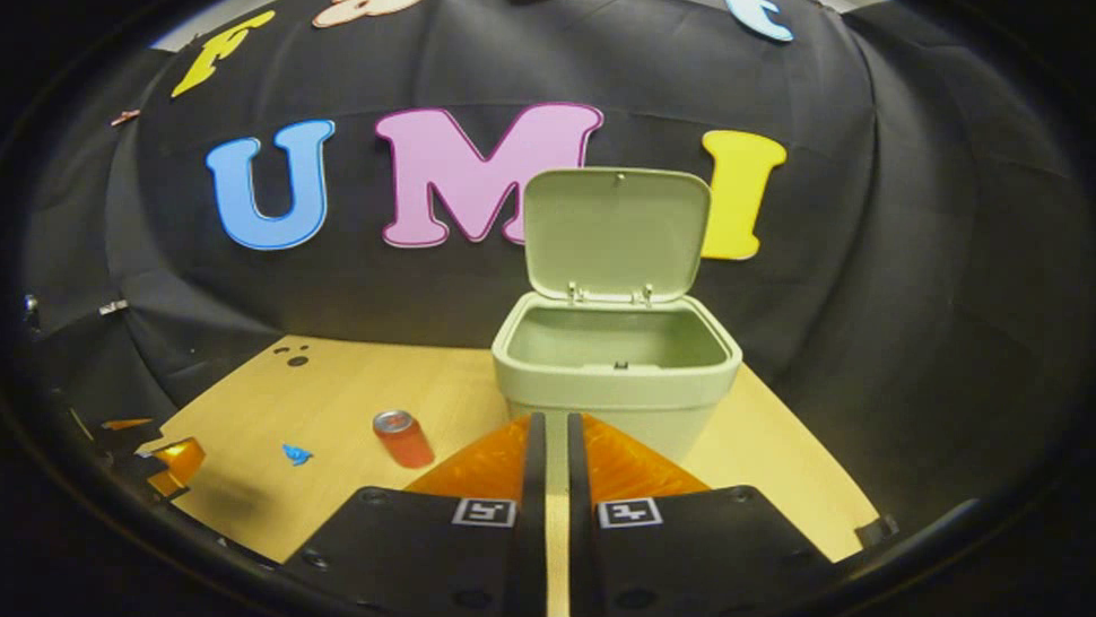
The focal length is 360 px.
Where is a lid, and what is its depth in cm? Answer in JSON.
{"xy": [614, 216], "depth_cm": 41.5}
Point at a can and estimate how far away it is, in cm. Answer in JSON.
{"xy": [398, 427], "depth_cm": 40.2}
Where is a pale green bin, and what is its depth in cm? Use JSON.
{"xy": [614, 348], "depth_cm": 49.8}
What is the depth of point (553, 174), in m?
0.387
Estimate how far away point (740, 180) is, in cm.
56.1
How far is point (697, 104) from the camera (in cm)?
50.1
